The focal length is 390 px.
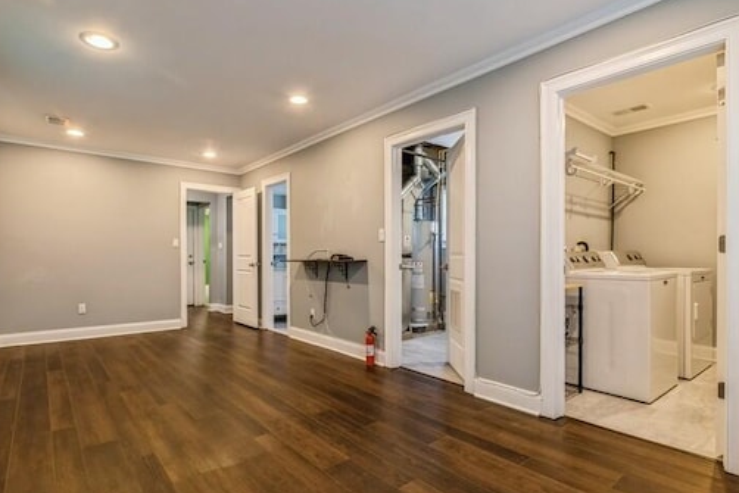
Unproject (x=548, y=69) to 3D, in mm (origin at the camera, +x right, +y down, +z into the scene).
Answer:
(1115, -1107, 2615)

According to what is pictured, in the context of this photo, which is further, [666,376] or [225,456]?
[666,376]

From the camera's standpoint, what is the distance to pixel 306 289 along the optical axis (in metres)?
4.75

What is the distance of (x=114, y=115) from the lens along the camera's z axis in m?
3.68

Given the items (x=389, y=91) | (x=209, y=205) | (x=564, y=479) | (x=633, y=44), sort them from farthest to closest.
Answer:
(x=209, y=205) > (x=389, y=91) > (x=633, y=44) > (x=564, y=479)

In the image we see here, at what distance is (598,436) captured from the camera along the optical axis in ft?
7.55

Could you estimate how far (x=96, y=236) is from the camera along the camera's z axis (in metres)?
4.77

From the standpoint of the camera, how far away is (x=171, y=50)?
2568mm

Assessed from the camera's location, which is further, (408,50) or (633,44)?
(408,50)

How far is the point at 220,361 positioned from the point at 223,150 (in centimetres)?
273

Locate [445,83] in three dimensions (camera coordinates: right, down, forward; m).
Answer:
(0.58, -1.27, 3.17)

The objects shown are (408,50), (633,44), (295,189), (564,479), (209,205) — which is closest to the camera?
(564,479)

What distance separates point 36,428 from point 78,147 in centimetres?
379

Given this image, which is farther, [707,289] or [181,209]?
[181,209]

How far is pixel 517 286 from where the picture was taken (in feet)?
8.88

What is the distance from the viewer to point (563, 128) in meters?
2.63

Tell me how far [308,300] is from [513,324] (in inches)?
104

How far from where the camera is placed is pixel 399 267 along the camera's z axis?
11.9ft

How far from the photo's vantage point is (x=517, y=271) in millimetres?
2716

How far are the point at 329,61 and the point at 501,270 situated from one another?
6.27ft

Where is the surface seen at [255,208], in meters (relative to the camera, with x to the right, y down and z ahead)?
(-1.66, -0.54, 5.54)

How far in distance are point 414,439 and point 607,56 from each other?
95.6 inches

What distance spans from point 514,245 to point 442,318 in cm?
329
